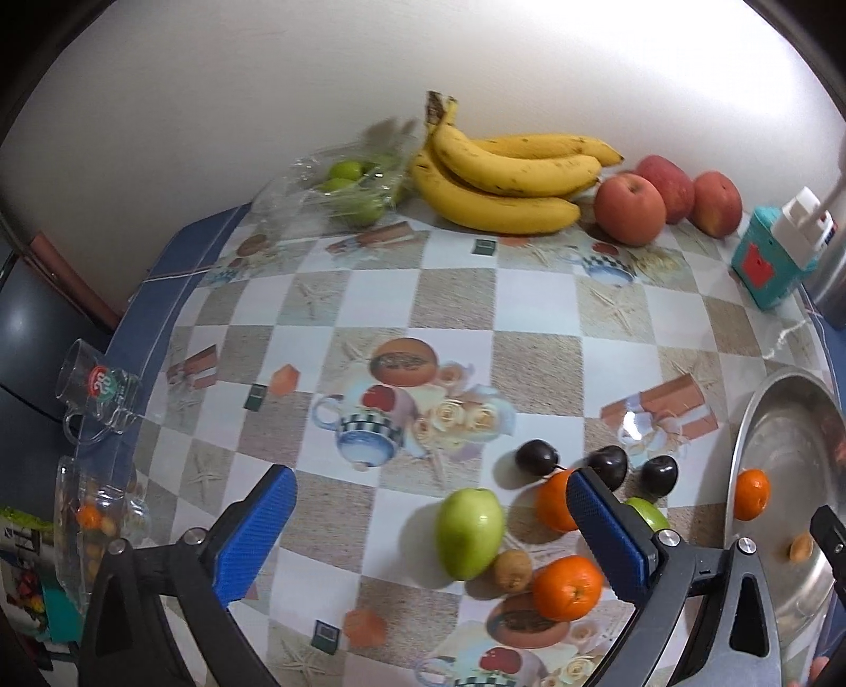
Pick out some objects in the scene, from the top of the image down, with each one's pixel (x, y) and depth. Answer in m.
- yellow banana bunch: [540, 146], 0.243 m
- green lime: [352, 170], 0.336 m
- yellow banana bunch: [492, 173], 0.238 m
- green lime: [332, 185], 0.323 m
- red apple: [676, 189], 0.218 m
- clear plastic bag: [300, 194], 0.364 m
- yellow banana bunch: [465, 205], 0.265 m
- red apple: [628, 207], 0.214 m
- green lime: [361, 209], 0.290 m
- green lime: [655, 519], 0.132 m
- green pear: [470, 527], 0.150 m
- small brown fruit: [512, 569], 0.145 m

